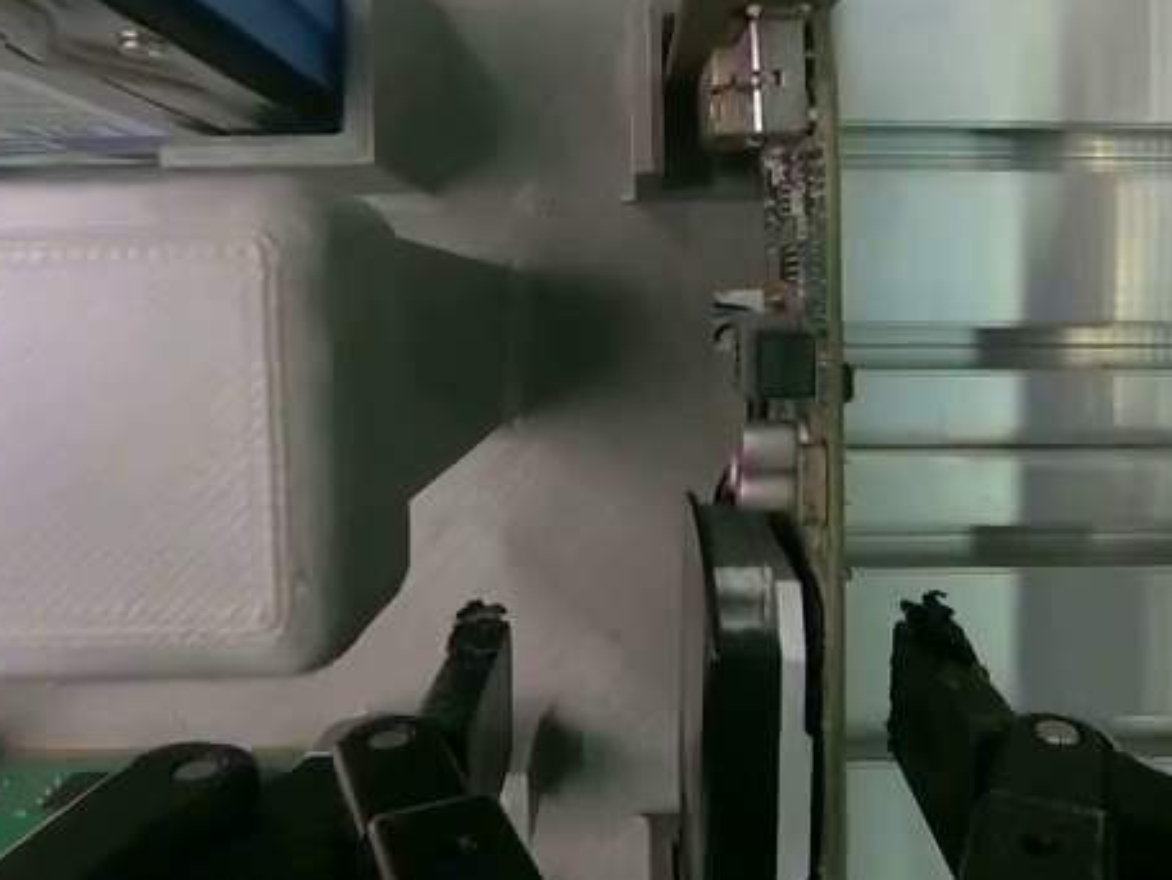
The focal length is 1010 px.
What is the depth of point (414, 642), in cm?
19.6
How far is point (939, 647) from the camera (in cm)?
13.6
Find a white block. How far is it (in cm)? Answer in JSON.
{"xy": [129, 473], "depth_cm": 5.4}
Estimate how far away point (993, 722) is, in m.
0.111
